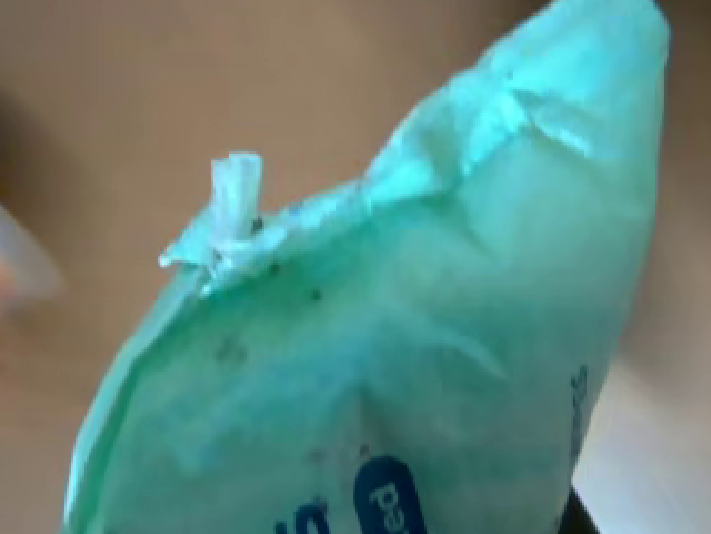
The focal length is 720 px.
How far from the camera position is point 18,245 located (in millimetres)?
247

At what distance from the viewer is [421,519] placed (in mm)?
65

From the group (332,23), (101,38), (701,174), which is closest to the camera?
(701,174)

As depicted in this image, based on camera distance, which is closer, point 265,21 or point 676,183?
point 676,183

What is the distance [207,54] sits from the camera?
0.230 meters

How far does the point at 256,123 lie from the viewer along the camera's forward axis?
0.739 feet

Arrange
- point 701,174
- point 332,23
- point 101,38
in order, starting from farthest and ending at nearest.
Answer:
point 101,38 > point 332,23 > point 701,174

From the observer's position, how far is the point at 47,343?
0.821 ft

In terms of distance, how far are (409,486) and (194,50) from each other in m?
0.196

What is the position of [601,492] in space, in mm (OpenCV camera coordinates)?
(69, 63, 196)

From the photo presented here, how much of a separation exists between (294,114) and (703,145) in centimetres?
11.8

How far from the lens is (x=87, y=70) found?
0.243 m

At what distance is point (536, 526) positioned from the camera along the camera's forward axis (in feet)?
0.211

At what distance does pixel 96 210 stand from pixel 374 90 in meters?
0.099

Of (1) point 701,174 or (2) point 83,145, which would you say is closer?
(1) point 701,174

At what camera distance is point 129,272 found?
24.0 centimetres

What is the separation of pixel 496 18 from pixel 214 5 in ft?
0.288

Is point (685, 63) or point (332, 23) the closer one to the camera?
point (685, 63)

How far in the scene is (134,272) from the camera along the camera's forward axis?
239 millimetres

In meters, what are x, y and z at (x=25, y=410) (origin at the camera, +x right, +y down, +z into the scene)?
(-0.109, 0.048, 0.254)

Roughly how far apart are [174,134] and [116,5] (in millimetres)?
46

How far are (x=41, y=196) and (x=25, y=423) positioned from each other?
0.076 metres

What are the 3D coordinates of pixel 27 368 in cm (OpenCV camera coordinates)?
(-10.8, 3.4, 25.3)
